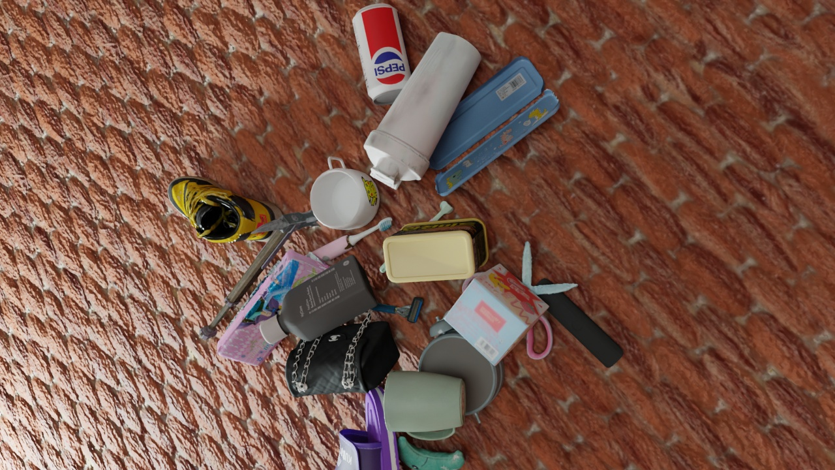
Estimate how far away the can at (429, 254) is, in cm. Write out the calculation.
Opposite edges: (383, 255), (488, 247)
Real size across the line of sight ≈ 14.8 cm
Size in pixels = √((488 − 383)² + (255 − 247)²) = 105 px
Focal length ≈ 600 px
Distance from the camera = focal length × real size ÷ size in pixels = 600 × 14.8 ÷ 105 = 84.6 cm
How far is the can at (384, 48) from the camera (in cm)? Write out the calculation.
Opposite edges: (370, 5), (391, 103)
Real size across the line of sight ≈ 15.0 cm
Size in pixels = √((391 − 370)² + (103 − 5)²) = 100 px
Distance from the camera = focal length × real size ÷ size in pixels = 600 × 15.0 ÷ 100 = 90.0 cm
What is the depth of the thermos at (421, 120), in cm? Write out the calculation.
Opposite edges: (465, 40), (380, 182)
Real size across the line of sight ≈ 23.3 cm
Size in pixels = √((465 − 380)² + (182 − 40)²) = 165 px
Distance from the camera = focal length × real size ÷ size in pixels = 600 × 23.3 ÷ 165 = 84.7 cm
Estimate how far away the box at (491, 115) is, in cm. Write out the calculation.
Opposite edges: (431, 166), (543, 80)
Real size across the line of sight ≈ 20.1 cm
Size in pixels = √((543 − 431)² + (166 − 80)²) = 141 px
Distance from the camera = focal length × real size ÷ size in pixels = 600 × 20.1 ÷ 141 = 85.5 cm
